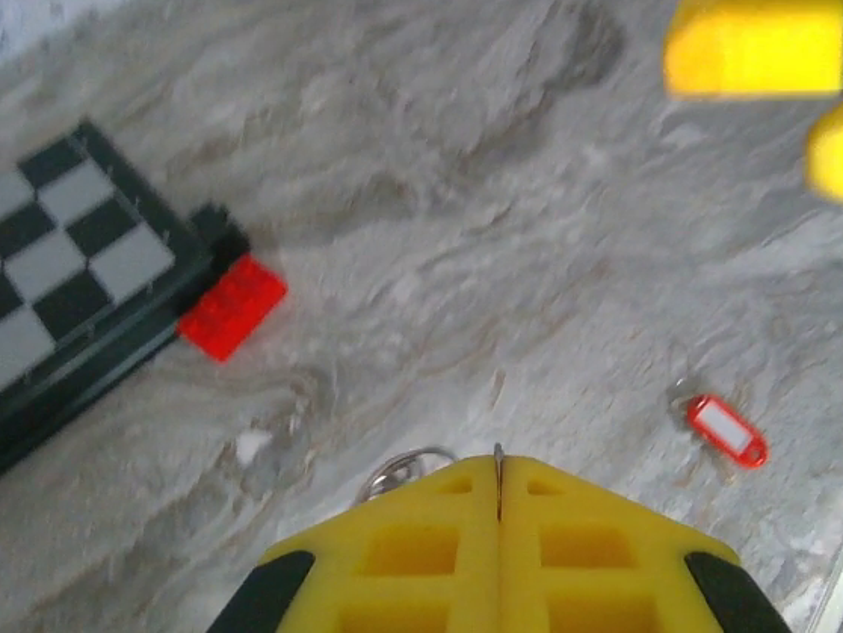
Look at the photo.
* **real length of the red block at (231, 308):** 62 millimeters
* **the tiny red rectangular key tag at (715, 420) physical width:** 23 millimeters
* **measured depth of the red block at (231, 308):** 368 millimeters
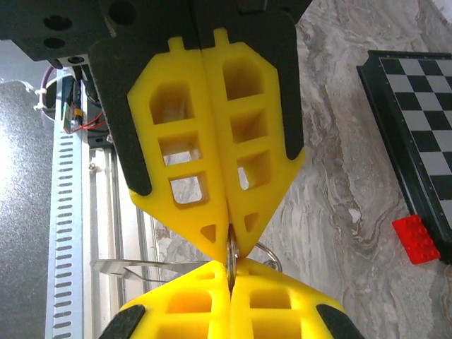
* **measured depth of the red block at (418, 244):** 382 millimeters
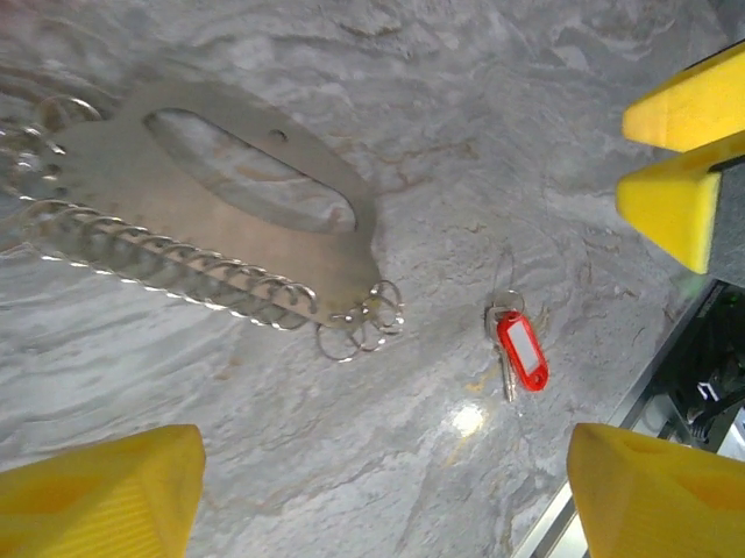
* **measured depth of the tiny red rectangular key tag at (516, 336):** 259 millimeters
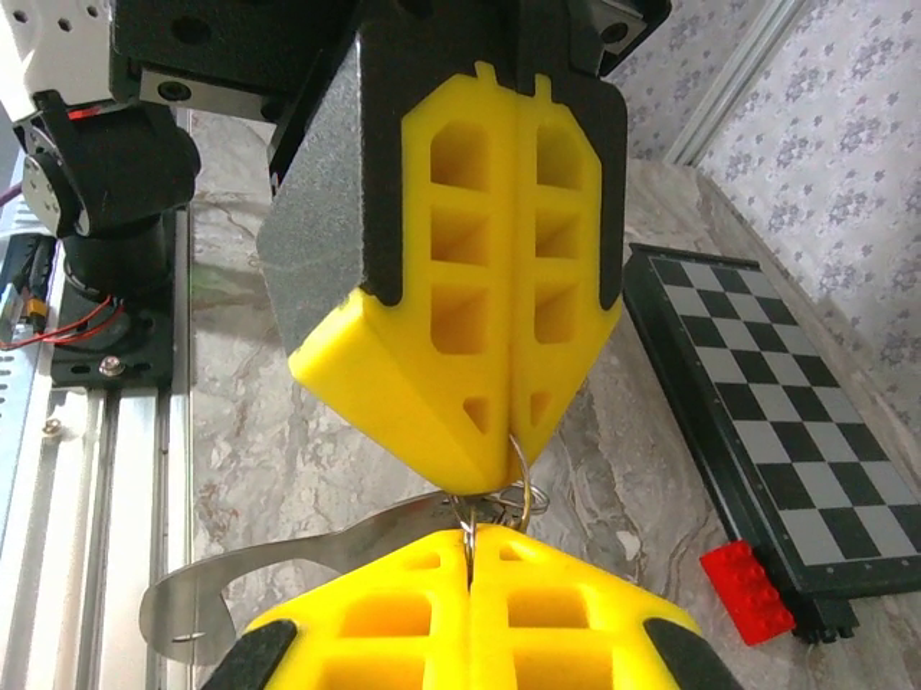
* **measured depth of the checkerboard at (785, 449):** 466 millimeters
